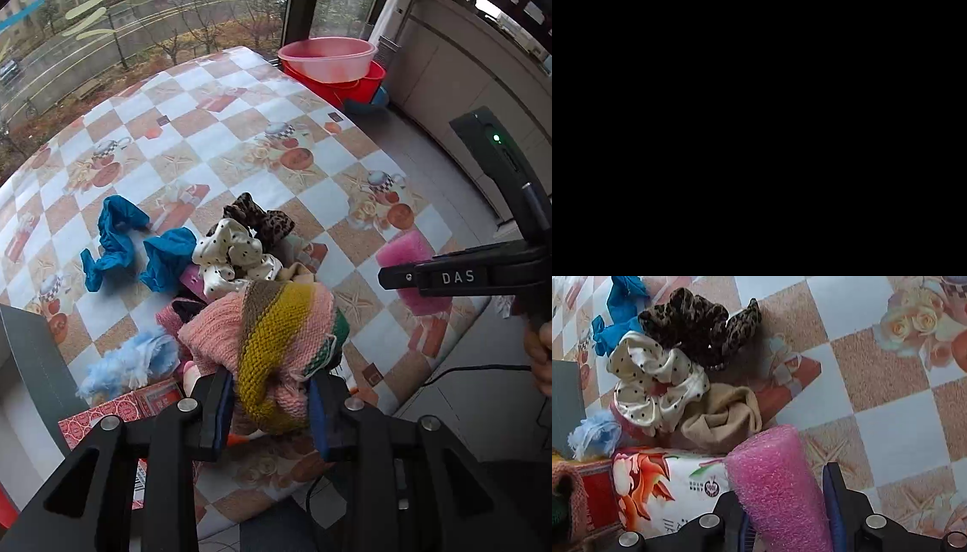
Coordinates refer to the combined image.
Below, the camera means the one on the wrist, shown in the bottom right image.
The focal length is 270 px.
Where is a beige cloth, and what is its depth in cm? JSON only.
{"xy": [720, 421], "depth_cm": 19.8}
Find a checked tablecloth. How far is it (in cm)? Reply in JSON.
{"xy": [878, 278], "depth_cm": 20.4}
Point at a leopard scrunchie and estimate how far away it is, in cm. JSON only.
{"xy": [699, 325], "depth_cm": 19.5}
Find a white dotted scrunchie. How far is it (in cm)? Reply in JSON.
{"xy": [659, 382], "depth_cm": 19.4}
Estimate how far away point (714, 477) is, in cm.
18.5
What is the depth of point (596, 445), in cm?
22.6
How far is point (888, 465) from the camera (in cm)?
20.5
